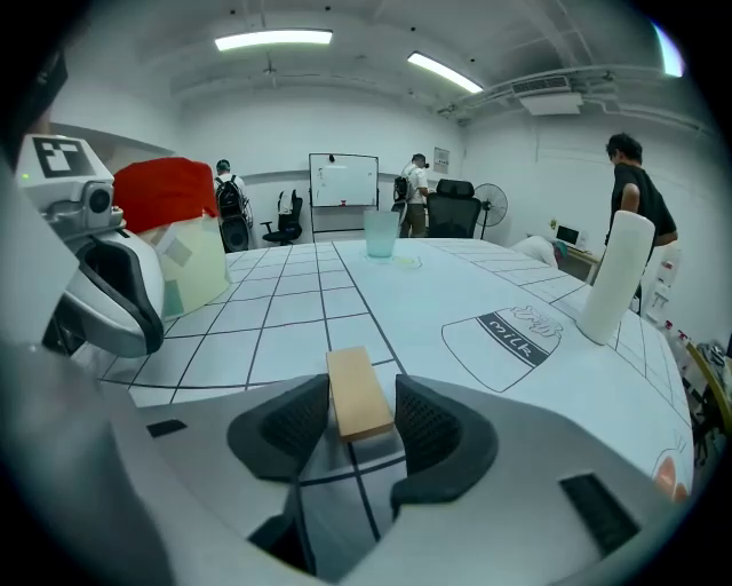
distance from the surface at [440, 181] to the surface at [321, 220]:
2.22 metres
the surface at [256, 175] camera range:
2.34 metres
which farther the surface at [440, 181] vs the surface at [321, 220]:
The surface at [321, 220]
